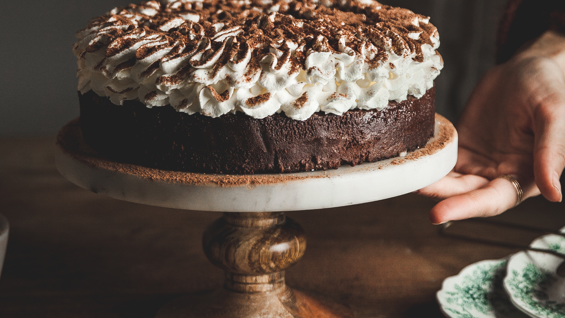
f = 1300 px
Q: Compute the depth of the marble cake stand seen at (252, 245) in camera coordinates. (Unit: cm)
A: 79.5
